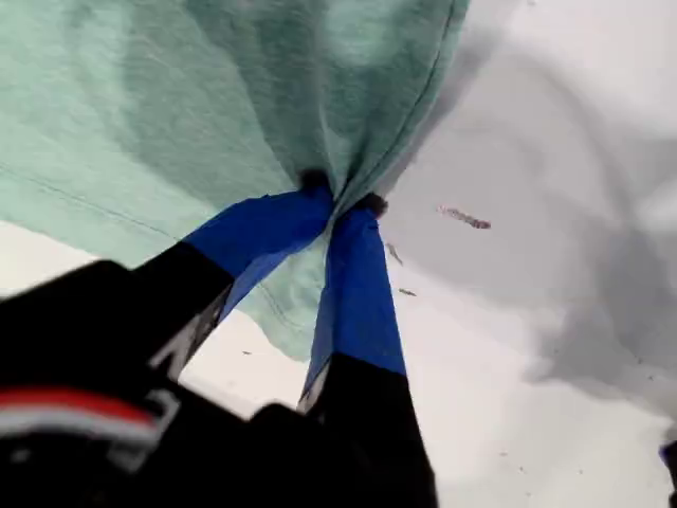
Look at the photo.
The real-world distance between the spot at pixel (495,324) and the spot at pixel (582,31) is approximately 9.3cm.
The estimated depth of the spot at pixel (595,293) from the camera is 15.5cm.
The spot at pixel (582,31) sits 11.4cm from the camera.
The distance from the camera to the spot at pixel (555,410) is 19.1cm.
